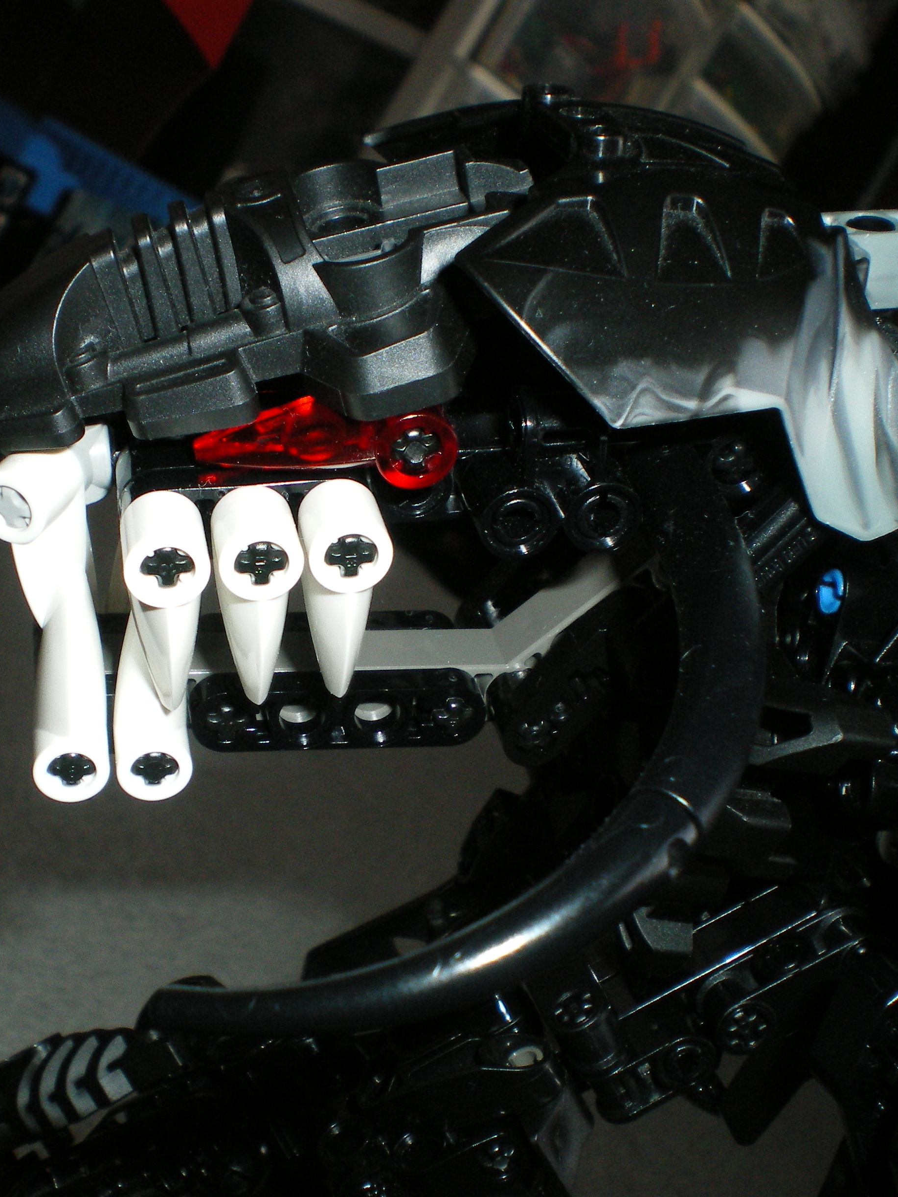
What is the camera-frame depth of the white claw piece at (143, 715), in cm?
16.2
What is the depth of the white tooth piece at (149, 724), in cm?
16.2
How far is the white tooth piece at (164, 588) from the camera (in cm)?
14.9
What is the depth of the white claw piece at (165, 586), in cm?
14.9
